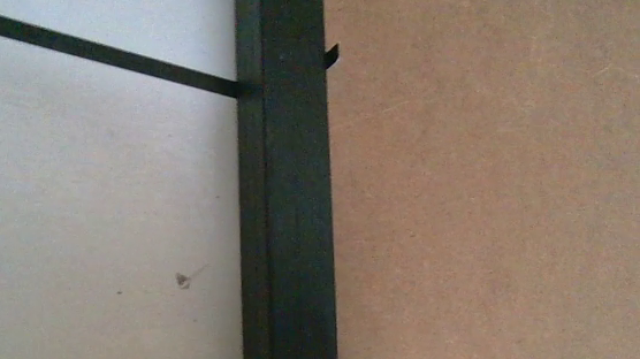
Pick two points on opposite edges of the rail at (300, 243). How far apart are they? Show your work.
Actual size ≈ 1.9 cm
Endpoints: (241, 245), (333, 242)
Apparent size = √((333 - 241)² + (245 - 242)²) = 92 px
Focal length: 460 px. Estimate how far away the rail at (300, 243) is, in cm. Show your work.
Depth = focal length · actual size / apparent size = 460 · 1.9 / 92 = 9.5 cm
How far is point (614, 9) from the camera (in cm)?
16.6
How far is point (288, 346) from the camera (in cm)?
8.8
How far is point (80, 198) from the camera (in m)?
0.087
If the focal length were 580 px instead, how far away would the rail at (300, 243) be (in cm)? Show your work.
Depth = focal length · actual size / apparent size = 580 · 1.9 / 92 = 12.0 cm
